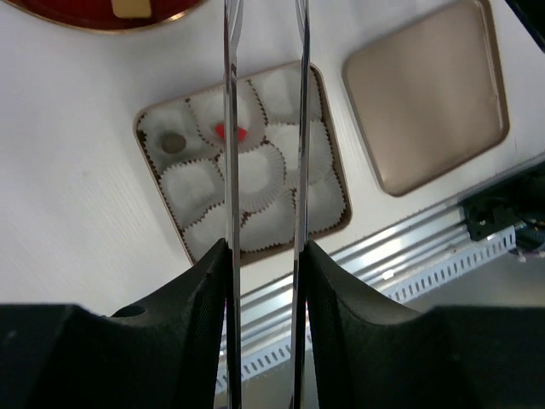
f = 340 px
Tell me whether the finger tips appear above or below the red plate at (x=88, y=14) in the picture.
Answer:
Below.
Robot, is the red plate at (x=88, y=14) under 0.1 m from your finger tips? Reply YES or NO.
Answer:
NO.
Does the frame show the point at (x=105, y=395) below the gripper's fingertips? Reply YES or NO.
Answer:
YES.
